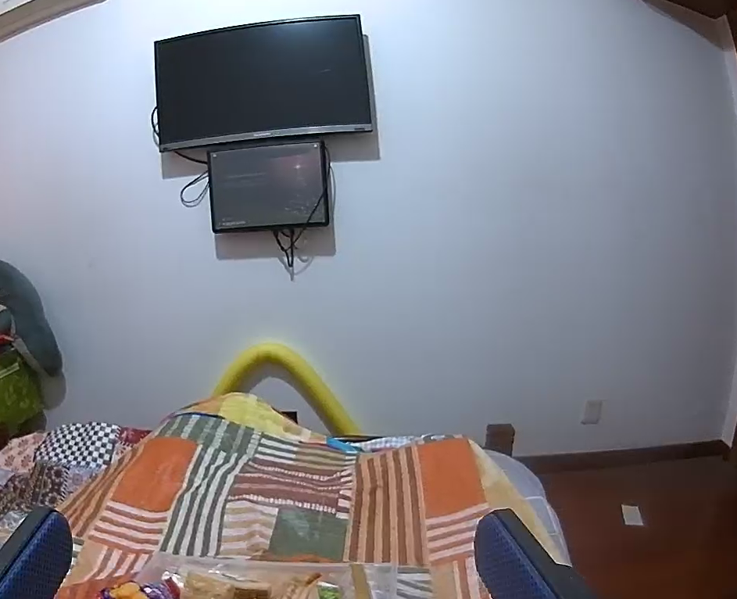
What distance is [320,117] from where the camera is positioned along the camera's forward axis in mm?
1504

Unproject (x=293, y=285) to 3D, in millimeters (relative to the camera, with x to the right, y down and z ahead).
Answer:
(-255, -51, 1648)

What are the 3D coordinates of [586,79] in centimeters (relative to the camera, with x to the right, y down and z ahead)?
(86.3, -85.9, 158.5)

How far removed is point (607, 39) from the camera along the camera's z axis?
156.2cm

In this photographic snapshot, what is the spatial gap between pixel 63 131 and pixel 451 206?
146.3 centimetres

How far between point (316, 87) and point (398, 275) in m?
0.689

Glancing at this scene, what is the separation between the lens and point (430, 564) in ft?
1.938

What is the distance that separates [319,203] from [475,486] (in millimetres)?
1070

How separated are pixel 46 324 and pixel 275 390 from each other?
93.0 cm

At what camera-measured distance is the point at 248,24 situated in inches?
56.87

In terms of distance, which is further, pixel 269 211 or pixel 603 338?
pixel 603 338

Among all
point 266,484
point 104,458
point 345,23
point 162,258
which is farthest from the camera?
point 162,258

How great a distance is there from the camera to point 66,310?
1.609m

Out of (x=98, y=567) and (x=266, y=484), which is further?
(x=266, y=484)

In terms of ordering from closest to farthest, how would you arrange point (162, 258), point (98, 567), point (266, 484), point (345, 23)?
point (98, 567) → point (266, 484) → point (345, 23) → point (162, 258)

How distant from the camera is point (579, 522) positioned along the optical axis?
1.426 meters

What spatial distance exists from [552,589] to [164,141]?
1.689 metres

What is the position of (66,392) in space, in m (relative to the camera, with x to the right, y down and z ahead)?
(-1.215, 0.349, 1.651)

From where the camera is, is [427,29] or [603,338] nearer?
[427,29]

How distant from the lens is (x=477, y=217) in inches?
64.61

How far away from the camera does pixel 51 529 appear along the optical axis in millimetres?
77

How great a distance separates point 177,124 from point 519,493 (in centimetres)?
147.4

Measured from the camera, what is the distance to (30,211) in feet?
5.082
